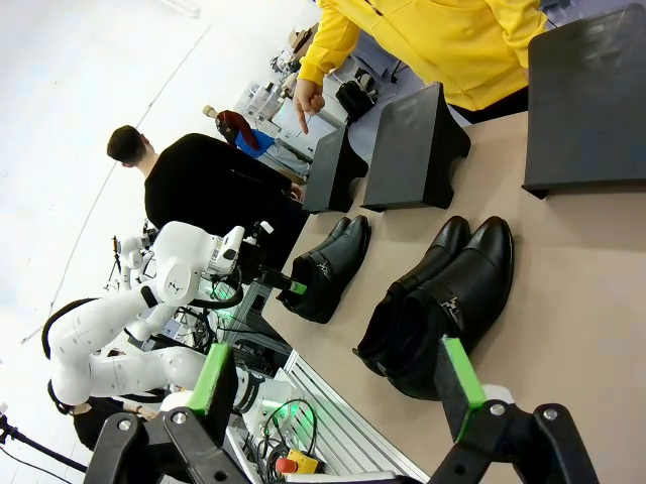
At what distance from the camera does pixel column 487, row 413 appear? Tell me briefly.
The depth is 0.09 m.

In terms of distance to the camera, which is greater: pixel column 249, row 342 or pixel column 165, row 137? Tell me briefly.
The more distant is pixel column 165, row 137.

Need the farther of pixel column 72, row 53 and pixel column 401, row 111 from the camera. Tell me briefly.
Pixel column 72, row 53, it's more distant.

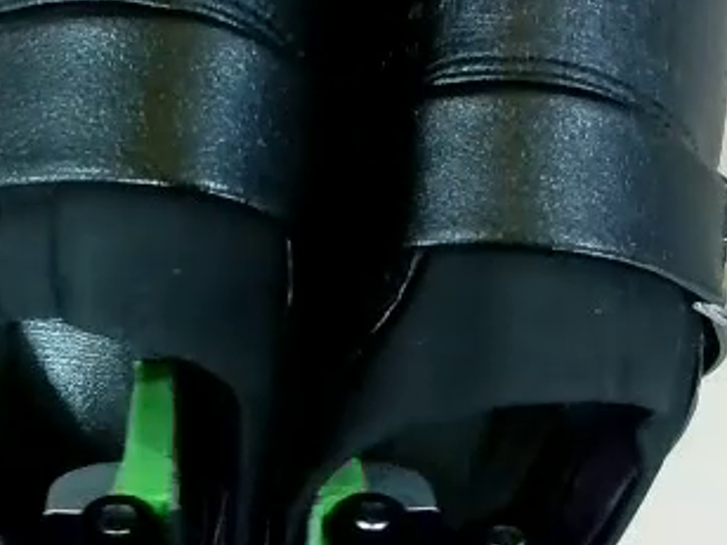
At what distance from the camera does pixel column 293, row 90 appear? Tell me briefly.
The depth is 0.11 m.

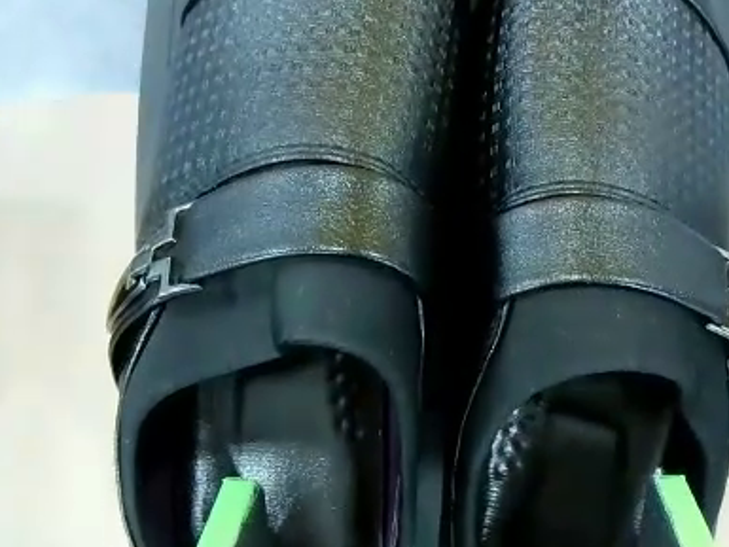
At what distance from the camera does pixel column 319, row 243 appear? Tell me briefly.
The depth is 0.13 m.

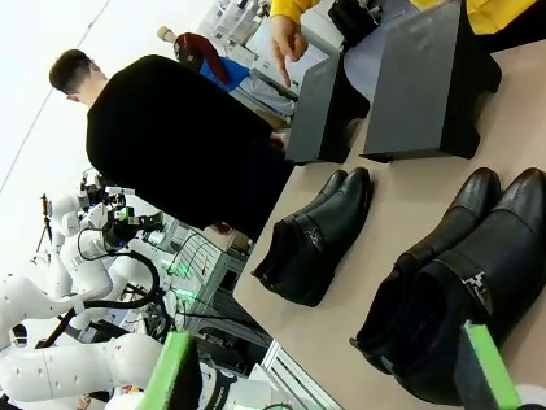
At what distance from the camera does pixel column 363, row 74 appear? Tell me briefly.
The depth is 3.92 m.

